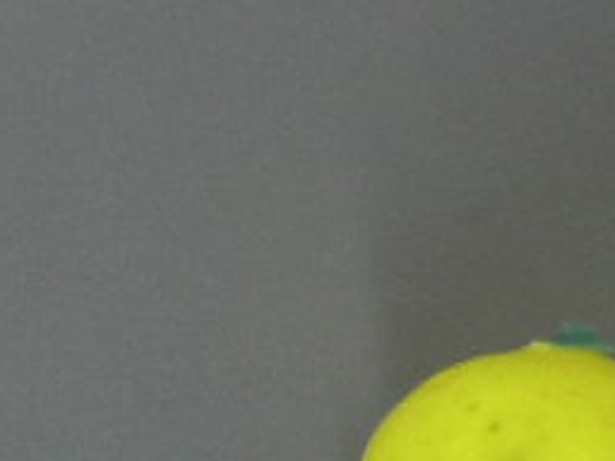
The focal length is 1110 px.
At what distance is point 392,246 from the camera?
0.182 metres

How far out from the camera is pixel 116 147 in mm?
188

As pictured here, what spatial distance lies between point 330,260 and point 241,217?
16mm

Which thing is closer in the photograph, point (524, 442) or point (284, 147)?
point (524, 442)

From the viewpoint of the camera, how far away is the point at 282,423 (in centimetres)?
18.6

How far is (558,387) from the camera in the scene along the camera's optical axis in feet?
0.456

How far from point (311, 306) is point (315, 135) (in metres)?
0.028

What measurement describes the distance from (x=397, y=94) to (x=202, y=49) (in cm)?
3.3

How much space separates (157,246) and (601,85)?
77 mm

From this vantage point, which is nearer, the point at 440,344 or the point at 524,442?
the point at 524,442

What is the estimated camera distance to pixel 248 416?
18.7 centimetres

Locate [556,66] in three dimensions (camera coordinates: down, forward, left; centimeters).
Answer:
(-2.7, 17.7, -4.0)

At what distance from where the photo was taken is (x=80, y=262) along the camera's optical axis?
0.190m

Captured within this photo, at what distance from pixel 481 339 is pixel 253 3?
0.067 meters

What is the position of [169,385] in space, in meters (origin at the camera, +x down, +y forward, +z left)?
(0.026, 0.189, 0.023)

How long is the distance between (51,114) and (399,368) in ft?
0.234

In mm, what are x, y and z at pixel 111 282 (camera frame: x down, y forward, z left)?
(8, 189, 32)

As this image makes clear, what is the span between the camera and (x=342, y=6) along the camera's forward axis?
18.2cm

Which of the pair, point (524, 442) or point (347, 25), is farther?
point (347, 25)

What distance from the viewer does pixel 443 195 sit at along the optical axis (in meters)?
0.180

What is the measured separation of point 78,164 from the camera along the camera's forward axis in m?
0.189
